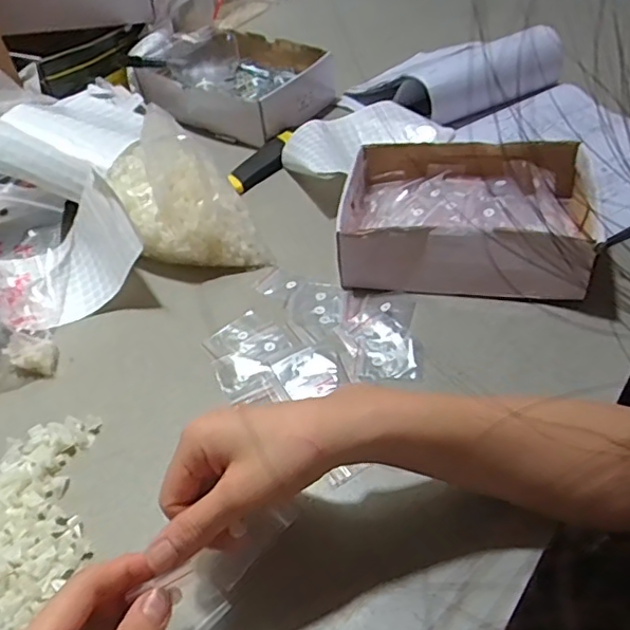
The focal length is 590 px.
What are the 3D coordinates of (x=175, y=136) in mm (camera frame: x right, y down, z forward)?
(-134, -171, 568)

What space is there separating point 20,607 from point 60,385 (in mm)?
193

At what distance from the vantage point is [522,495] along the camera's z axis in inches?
14.93

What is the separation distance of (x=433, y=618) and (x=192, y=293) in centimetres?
36.8

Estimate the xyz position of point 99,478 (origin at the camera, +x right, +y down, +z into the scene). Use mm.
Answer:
(-165, 125, 454)

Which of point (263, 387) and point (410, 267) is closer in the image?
point (263, 387)

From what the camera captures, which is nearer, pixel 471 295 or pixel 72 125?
pixel 471 295

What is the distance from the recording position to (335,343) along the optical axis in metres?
0.53

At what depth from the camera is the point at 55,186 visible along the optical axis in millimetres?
621

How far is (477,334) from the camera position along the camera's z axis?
0.52 m

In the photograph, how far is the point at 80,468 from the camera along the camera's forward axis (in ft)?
1.51

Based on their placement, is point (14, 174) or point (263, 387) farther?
point (14, 174)

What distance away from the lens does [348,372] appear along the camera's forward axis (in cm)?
50.1

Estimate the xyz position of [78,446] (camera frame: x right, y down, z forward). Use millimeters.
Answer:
(-189, 105, 473)

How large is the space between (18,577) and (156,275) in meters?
0.31

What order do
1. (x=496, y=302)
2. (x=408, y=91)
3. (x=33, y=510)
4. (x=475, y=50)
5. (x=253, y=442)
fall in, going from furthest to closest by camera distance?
(x=475, y=50) → (x=408, y=91) → (x=496, y=302) → (x=33, y=510) → (x=253, y=442)

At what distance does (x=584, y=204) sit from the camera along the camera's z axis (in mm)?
595

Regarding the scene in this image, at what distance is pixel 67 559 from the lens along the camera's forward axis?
40.9cm

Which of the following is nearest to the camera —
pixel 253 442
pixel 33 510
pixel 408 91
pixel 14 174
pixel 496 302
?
pixel 253 442

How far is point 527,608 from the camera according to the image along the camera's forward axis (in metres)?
0.52

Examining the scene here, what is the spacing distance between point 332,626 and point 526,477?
0.15 metres

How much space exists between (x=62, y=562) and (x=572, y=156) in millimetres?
572

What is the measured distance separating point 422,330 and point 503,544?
19.2cm
